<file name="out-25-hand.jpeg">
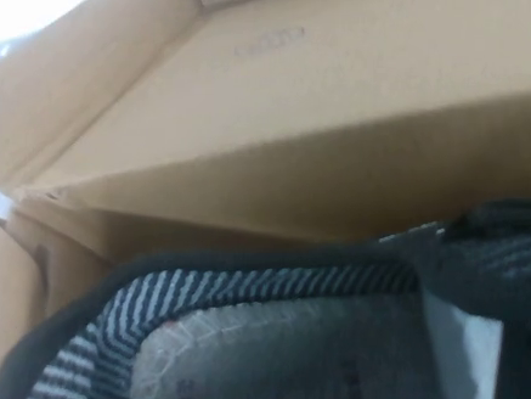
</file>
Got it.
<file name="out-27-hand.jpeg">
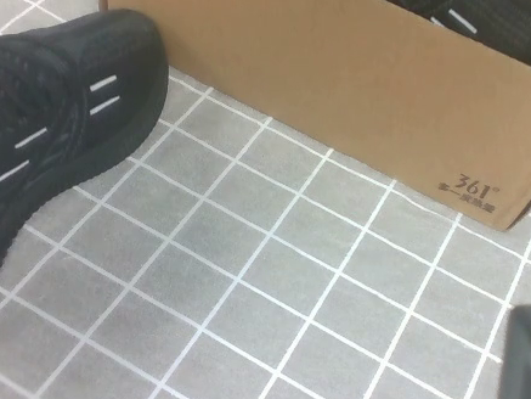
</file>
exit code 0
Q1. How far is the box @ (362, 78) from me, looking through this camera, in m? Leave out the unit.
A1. 0.444

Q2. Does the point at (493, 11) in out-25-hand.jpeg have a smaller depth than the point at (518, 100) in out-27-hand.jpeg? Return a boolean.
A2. true

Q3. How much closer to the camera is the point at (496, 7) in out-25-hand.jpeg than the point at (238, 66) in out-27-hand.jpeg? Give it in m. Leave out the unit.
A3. 0.248

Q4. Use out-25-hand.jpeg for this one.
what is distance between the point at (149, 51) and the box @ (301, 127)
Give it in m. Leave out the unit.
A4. 0.159

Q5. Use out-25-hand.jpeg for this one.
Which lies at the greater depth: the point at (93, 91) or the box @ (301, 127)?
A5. point at (93, 91)

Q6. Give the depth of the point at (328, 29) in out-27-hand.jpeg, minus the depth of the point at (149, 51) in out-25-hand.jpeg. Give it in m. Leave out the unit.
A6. 0.086

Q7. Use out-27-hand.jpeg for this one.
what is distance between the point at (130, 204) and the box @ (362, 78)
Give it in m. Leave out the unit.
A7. 0.160

